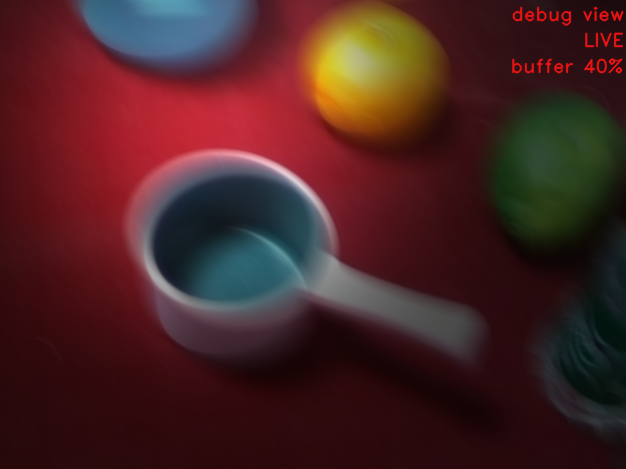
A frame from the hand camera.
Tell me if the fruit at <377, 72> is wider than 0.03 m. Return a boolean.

true

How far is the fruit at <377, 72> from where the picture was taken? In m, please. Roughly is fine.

0.45

